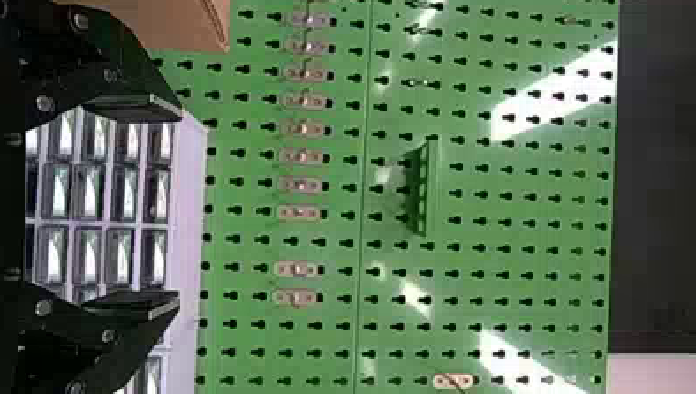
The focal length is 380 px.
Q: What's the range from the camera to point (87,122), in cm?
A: 49.6 centimeters.
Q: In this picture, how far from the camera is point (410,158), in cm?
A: 69.0 centimeters.
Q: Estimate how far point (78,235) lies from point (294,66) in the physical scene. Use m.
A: 0.424 meters.
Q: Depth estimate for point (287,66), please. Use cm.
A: 67.6 centimeters.
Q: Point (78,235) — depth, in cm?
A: 48.6 centimeters.
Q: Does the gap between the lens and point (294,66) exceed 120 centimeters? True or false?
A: False.
